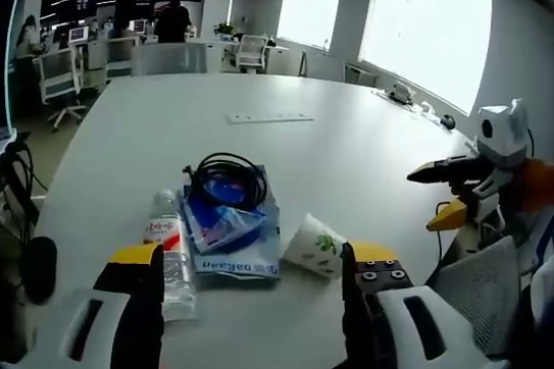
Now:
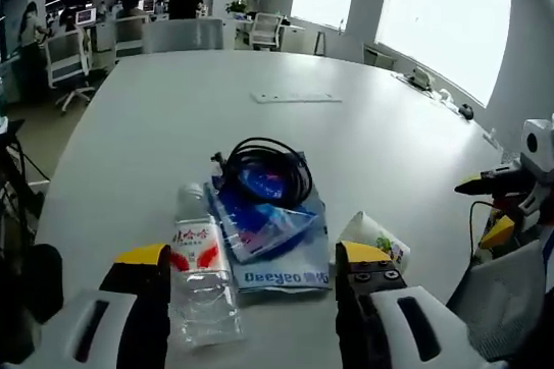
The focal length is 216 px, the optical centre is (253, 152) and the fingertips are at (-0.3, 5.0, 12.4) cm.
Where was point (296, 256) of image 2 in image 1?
[251, 251]
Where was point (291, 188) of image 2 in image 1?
[250, 195]
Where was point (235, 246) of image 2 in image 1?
[197, 240]
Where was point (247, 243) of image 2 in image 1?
[206, 236]
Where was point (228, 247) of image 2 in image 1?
[191, 240]
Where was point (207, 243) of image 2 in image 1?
[171, 232]
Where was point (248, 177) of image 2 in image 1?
[213, 187]
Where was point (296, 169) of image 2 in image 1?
[255, 180]
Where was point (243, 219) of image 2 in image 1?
[205, 219]
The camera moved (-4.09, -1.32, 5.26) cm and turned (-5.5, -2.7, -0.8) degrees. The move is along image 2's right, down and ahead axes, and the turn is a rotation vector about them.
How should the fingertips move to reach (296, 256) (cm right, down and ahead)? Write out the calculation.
Same point in image 1: (251, 251)
Lens distortion: too large to triangulate
Estimated depth ≈ 22.5 cm
Right of the camera ≈ 4.9 cm
Down from the camera ≈ 12.0 cm
From the fingertips = (right, down, depth) − fingertips = (4.9, 12.0, 22.5) − (-0.3, 5.0, 12.4) = (5.2, 7.0, 10.1) cm
Is that point where the fingertips would close? no
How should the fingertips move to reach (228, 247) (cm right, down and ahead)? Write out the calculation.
Same point in image 1: (191, 240)
Lens distortion: too large to triangulate
Estimated depth ≈ 22.2 cm
Right of the camera ≈ -2.8 cm
Down from the camera ≈ 10.5 cm
From the fingertips = (right, down, depth) − fingertips = (-2.8, 10.5, 22.2) − (-0.3, 5.0, 12.4) = (-2.5, 5.5, 9.8) cm
Is that point where the fingertips would close? no
